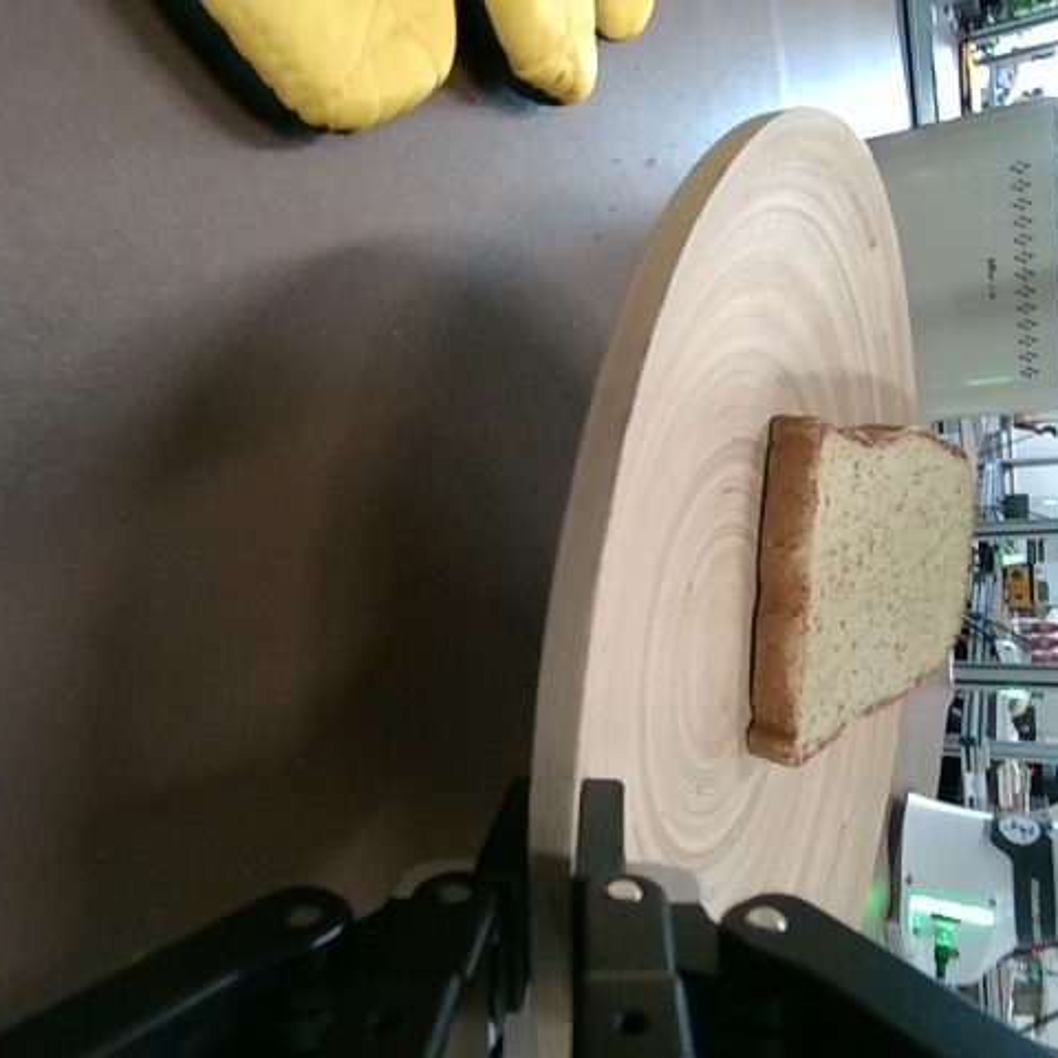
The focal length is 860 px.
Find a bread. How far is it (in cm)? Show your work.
Location: (869, 508)
Edge pixels: (850, 722), (875, 428)
Size in pixels = √((875 − 850)² + (722 − 428)²) = 295 px
Real size ≈ 10.4 cm
Depth = focal length × real size / size in pixels = 860 × 10.4 / 295 = 30.3 cm
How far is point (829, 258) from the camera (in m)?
0.267
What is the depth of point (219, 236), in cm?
16.7
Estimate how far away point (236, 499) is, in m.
0.168
